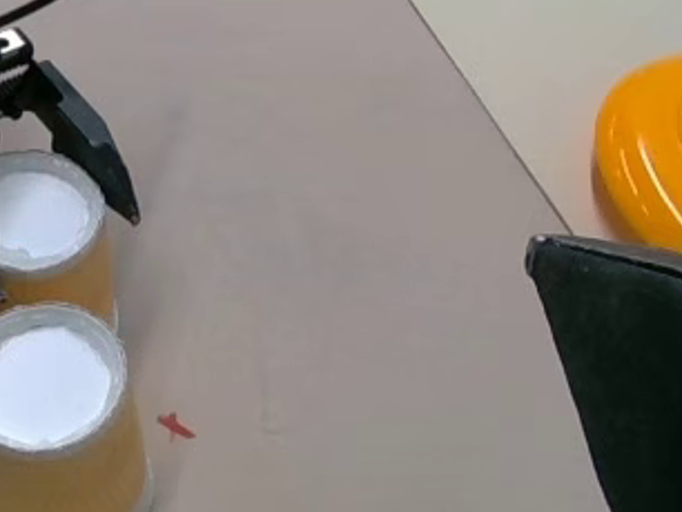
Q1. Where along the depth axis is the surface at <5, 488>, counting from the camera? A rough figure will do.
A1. Approx. 272 millimetres.

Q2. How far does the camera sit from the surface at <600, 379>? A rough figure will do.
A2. Approx. 93 millimetres.

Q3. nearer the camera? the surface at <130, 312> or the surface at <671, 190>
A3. The surface at <130, 312>.

